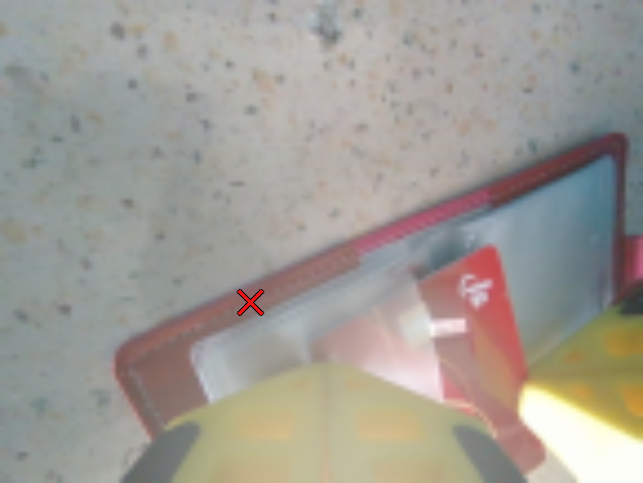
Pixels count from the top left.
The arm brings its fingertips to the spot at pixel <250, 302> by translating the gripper 17 mm left, 21 mm up and 3 mm forward.
